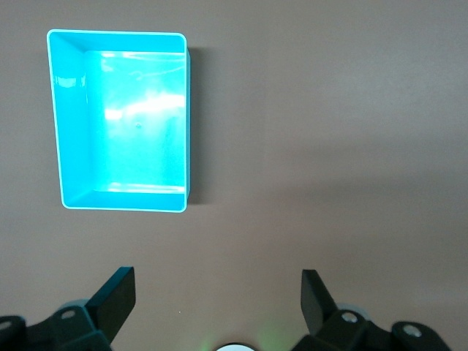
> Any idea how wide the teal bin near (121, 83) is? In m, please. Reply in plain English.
The span of the teal bin near (121, 83) from edge to edge is 0.251 m.
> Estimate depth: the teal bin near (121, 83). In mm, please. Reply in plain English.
The teal bin near (121, 83) is at a depth of 592 mm.
